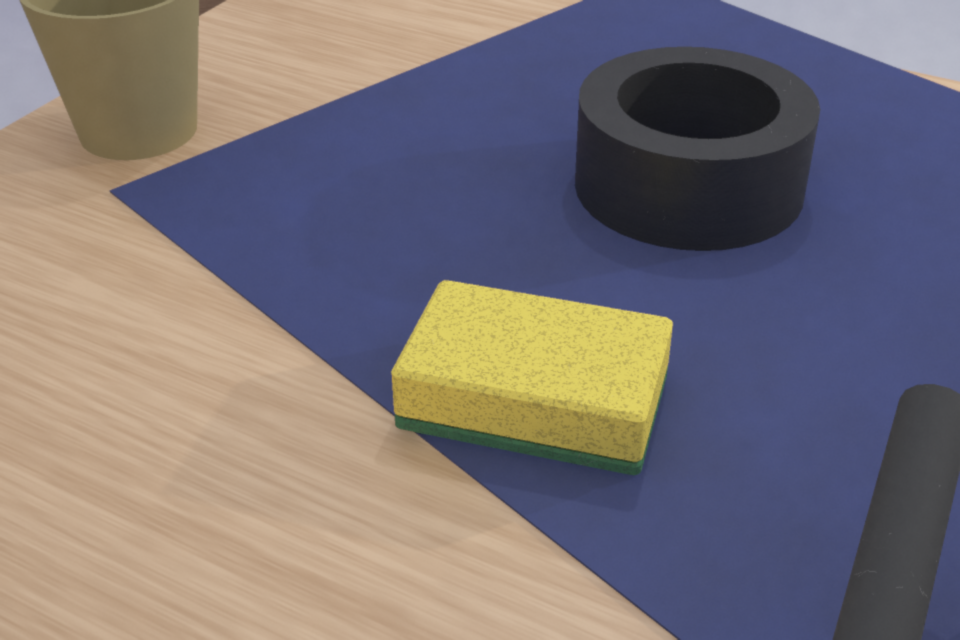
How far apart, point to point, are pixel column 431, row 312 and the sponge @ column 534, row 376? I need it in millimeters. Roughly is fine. I get 55 millimeters.
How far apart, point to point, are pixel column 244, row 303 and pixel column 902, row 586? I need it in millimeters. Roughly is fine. I get 309 millimeters.
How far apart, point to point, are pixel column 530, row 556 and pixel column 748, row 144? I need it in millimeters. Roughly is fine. I get 225 millimeters.
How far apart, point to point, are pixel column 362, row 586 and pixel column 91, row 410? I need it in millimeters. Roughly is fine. I get 144 millimeters.
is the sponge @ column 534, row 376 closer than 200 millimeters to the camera nope
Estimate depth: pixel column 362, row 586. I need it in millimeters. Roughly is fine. Somewhere near 416 millimeters.
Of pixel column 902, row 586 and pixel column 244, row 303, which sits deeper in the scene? It's pixel column 244, row 303.
